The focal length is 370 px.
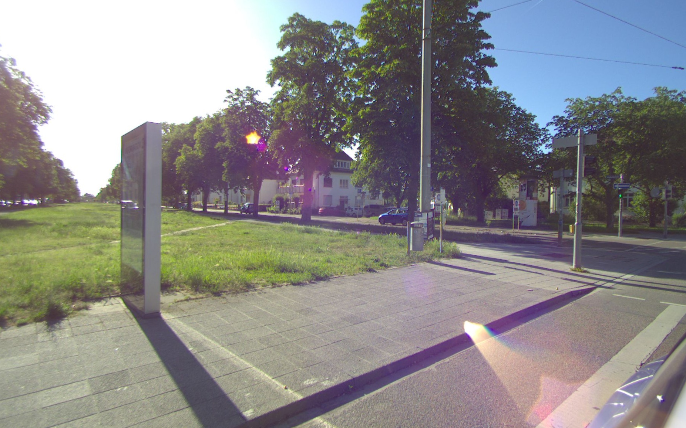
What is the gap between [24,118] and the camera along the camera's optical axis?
29.5 meters

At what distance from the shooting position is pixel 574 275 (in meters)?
8.42

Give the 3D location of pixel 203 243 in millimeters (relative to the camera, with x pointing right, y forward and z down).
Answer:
(-4568, 11886, 914)

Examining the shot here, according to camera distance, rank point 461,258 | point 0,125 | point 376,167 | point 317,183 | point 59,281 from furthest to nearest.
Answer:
point 317,183 → point 376,167 → point 0,125 → point 461,258 → point 59,281

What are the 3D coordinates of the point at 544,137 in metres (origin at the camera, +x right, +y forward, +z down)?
(15.61, 28.77, -5.73)

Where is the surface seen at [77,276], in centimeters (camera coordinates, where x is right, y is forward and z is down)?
(-411, 561, 94)

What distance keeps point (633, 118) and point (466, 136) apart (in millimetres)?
14911

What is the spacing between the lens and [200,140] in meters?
41.9

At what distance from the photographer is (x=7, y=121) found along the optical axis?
97.3 feet

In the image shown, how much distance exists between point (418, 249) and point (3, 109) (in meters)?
29.8

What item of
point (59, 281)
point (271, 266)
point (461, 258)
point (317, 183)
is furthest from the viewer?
point (317, 183)

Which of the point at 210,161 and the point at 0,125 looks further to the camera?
the point at 210,161

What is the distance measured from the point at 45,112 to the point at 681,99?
50.9 meters

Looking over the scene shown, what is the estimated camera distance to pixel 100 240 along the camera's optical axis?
1260cm

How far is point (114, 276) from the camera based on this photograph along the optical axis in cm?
610

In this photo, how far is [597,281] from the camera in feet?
25.9

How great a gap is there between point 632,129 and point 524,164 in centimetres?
809

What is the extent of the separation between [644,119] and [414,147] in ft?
57.2

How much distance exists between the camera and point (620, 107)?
2533 centimetres

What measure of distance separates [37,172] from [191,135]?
35974 mm

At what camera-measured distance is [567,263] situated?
391 inches

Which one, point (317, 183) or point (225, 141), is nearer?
point (225, 141)

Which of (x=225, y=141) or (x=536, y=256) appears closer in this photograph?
(x=536, y=256)
